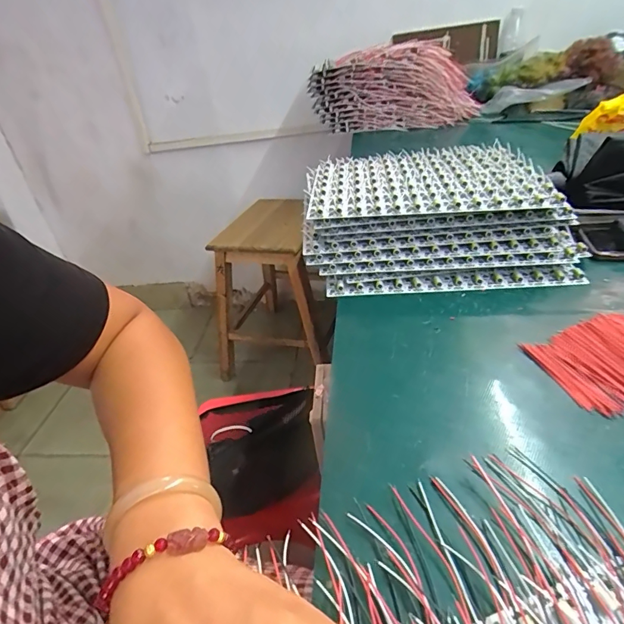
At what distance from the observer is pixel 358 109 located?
1123mm

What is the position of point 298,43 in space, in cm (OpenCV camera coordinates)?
(-4.0, -75.9, 121.0)

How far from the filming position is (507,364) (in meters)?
0.381

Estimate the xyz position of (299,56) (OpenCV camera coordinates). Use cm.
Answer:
(-3.4, -71.9, 120.5)

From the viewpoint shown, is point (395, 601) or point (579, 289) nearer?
point (395, 601)

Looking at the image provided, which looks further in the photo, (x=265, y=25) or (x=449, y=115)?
(x=265, y=25)

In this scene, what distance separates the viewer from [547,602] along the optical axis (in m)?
0.226

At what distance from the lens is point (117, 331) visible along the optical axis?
325 millimetres

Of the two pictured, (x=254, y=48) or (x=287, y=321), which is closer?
(x=254, y=48)

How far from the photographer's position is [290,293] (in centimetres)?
171.7

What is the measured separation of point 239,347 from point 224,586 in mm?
1350

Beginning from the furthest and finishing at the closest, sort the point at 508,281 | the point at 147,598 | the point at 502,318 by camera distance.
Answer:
the point at 508,281
the point at 502,318
the point at 147,598

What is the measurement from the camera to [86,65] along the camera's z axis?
53.37 inches

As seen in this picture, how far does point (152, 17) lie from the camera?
1294 mm

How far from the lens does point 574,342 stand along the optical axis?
0.383 m

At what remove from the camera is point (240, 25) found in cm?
127.8

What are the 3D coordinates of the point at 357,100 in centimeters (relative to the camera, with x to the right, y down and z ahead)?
(11.9, -55.1, 111.3)

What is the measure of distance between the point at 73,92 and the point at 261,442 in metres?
1.364

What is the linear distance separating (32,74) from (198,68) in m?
0.541

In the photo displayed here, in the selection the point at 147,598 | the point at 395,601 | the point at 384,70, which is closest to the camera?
the point at 147,598

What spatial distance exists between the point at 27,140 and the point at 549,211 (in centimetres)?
168.3

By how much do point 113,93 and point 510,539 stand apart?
1.618 m

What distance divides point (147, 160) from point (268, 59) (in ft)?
1.780
